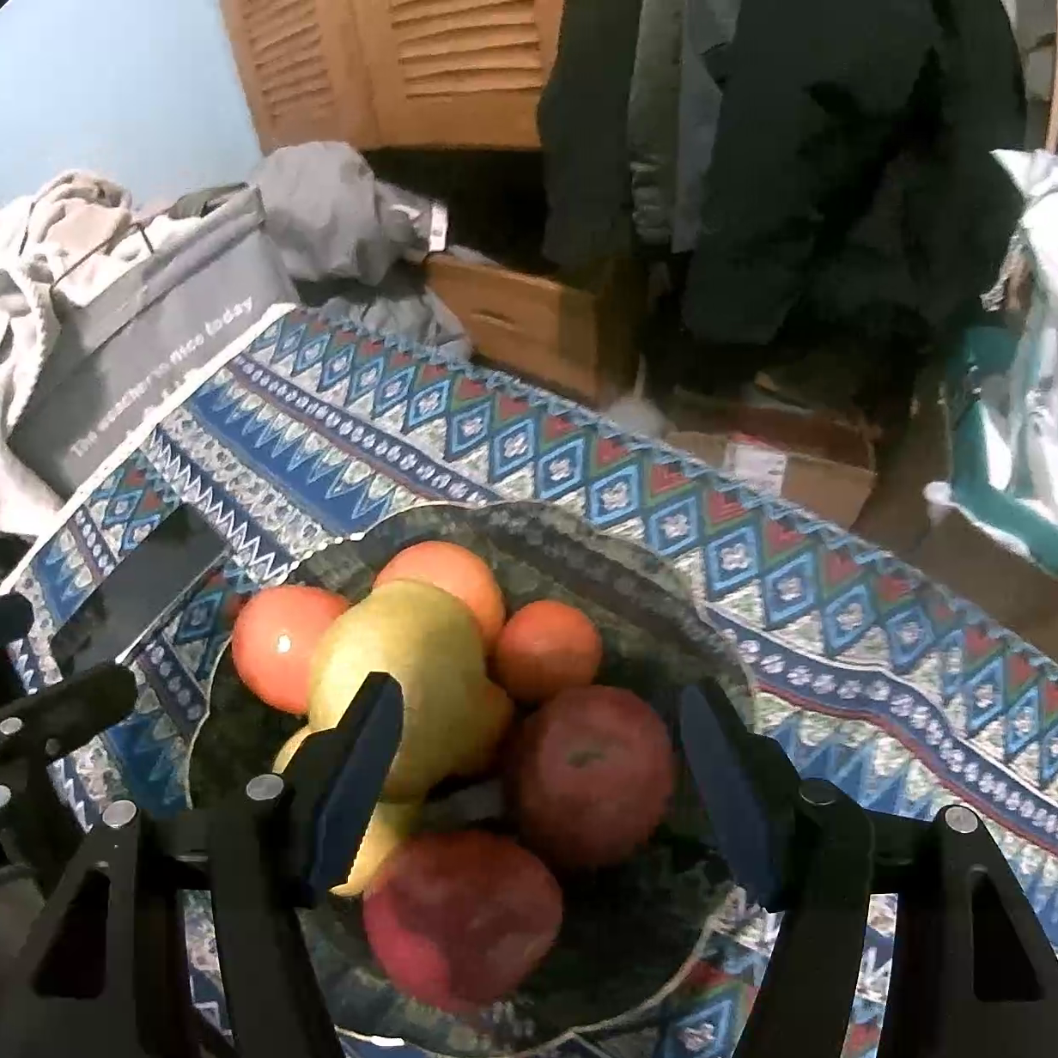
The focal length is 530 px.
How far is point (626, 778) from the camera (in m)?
0.169
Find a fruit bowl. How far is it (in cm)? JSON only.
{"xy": [635, 921], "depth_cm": 17.6}
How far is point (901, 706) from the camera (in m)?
0.189
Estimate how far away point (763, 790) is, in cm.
7.2
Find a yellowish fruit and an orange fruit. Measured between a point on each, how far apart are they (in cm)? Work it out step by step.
Yellowish fruit: pixel (411, 630), depth ≈ 17.0 cm
Orange fruit: pixel (459, 572), depth ≈ 22.7 cm
Gap across the image ≈ 1.9 cm
Depth gap = 22.7 − 17.0 = 5.7 cm
Straight-line distance = √(gap across the image² + depth gap²) = √(1.9² + 5.7²) = 6.0 cm
